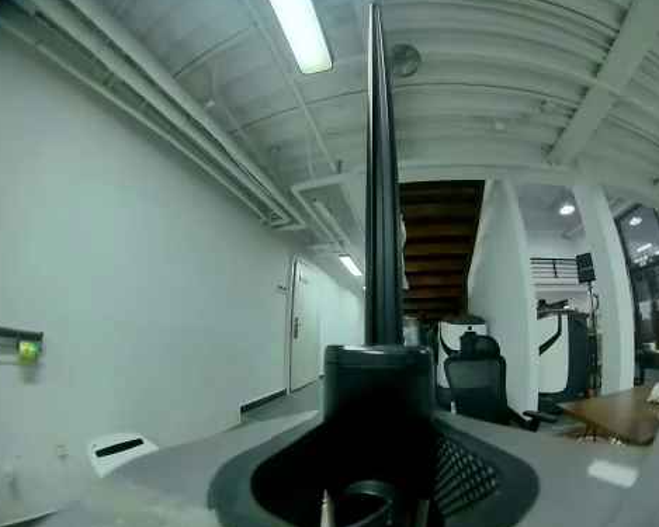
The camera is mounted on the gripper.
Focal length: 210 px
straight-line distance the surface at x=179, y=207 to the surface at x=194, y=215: 0.5 feet
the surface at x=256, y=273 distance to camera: 8.0 feet
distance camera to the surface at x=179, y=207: 5.4 feet
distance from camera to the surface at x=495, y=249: 6.1 feet
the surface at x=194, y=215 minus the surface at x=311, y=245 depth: -5.5 feet
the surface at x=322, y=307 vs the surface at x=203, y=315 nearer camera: the surface at x=203, y=315
